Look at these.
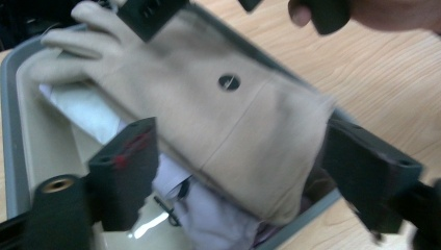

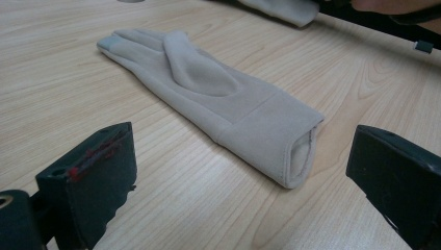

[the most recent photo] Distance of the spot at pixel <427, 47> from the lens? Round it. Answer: About 34 centimeters.
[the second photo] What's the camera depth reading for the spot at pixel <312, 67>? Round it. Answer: About 26 centimeters.
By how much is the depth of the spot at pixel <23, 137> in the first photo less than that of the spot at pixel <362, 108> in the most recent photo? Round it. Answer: 5 centimeters.
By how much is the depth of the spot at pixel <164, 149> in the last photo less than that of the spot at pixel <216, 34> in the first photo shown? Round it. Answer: 8 centimeters.
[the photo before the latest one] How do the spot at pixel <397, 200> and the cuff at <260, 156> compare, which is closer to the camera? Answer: The spot at pixel <397, 200>.
